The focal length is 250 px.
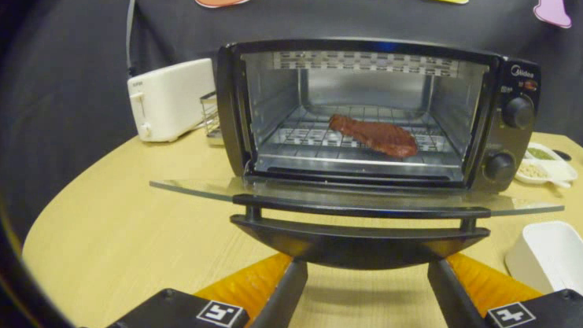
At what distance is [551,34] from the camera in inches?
12.65

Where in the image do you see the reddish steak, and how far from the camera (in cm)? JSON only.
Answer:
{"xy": [374, 134], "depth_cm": 28.6}

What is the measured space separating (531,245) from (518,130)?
140mm

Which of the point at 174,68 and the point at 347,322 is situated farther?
the point at 174,68

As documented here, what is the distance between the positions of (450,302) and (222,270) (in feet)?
0.62

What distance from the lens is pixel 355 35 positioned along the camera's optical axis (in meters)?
0.53

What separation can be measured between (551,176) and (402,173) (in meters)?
0.27

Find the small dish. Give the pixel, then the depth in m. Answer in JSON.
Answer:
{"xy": [548, 164], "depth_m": 0.259}

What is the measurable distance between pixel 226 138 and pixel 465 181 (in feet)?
0.92

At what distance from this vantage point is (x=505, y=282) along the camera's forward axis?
0.07 m

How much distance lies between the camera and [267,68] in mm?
299

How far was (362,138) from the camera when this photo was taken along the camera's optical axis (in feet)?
0.96

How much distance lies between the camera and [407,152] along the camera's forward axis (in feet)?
0.87

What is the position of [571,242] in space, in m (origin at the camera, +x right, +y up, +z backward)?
(0.244, -0.095, -0.109)

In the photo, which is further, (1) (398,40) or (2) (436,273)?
(1) (398,40)

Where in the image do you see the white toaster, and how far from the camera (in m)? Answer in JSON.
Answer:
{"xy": [170, 97], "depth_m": 0.462}

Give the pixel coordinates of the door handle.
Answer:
(359,243)

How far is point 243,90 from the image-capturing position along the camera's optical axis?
25.9 centimetres

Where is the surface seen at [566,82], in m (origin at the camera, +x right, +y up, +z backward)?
(0.795, 0.289, -0.371)

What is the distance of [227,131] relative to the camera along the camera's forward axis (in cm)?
28.0

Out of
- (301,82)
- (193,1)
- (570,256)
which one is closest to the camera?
(570,256)
